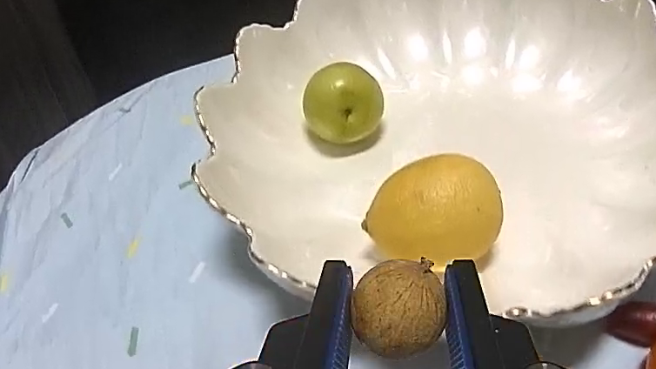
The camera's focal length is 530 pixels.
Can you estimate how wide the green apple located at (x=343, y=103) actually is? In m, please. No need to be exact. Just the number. 0.05
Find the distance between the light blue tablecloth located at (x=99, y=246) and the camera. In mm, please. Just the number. 285
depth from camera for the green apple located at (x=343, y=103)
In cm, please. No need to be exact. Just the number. 30
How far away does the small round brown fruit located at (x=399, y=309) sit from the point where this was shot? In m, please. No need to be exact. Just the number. 0.11
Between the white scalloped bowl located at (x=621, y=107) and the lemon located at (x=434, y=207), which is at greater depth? white scalloped bowl
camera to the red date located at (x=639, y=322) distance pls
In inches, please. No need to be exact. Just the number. 9
